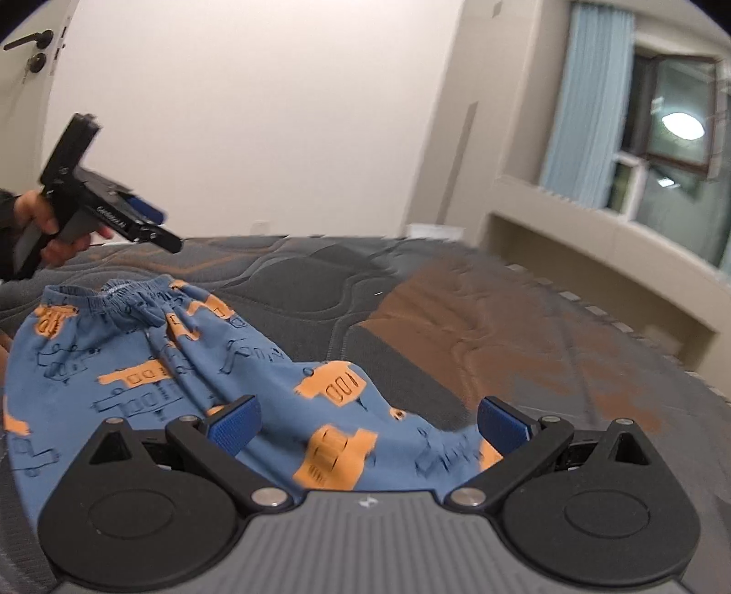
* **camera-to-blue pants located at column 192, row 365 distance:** 0.291m
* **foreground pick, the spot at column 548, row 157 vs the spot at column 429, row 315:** the spot at column 429, row 315
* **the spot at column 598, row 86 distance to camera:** 1.427m
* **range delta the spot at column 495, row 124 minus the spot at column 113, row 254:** 1.100m
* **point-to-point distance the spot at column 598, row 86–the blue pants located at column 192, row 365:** 2.550m
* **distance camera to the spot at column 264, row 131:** 1.332m
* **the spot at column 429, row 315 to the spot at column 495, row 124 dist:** 1.619m
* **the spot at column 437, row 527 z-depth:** 0.051m
